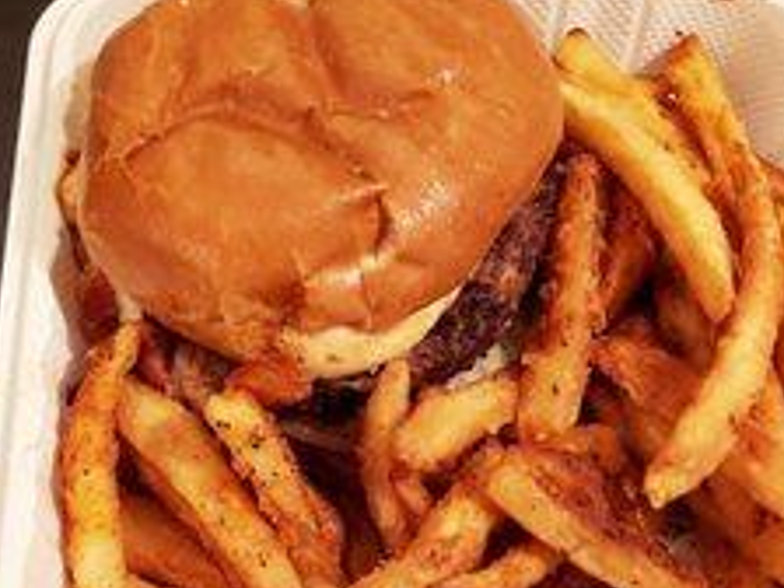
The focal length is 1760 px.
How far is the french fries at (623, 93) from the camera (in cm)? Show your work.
Endpoints: (558, 42), (708, 173)
Actual size ≈ 4.5 cm
Apparent size = sqrt((708 - 558)^2 + (173 - 42)^2) = 199 px
Depth = focal length * actual size / apparent size = 1760 * 4.5 / 199 = 39.8 cm
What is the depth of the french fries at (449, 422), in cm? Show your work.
Endpoints: (395, 459), (514, 374)
Actual size ≈ 2.9 cm
Apparent size = sqrt((514 - 395)^2 + (459 - 374)^2) = 146 px
Depth = focal length * actual size / apparent size = 1760 * 2.9 / 146 = 35.0 cm
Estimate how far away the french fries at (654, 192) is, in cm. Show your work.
Endpoints: (565, 79), (734, 303)
Actual size ≈ 5.9 cm
Apparent size = sqrt((734 - 565)^2 + (303 - 79)^2) = 281 px
Depth = focal length * actual size / apparent size = 1760 * 5.9 / 281 = 37.0 cm
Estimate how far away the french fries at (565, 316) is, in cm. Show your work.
Endpoints: (600, 168), (540, 444)
Actual size ≈ 5.8 cm
Apparent size = sqrt((600 - 540)^2 + (444 - 168)^2) = 282 px
Depth = focal length * actual size / apparent size = 1760 * 5.8 / 282 = 36.2 cm
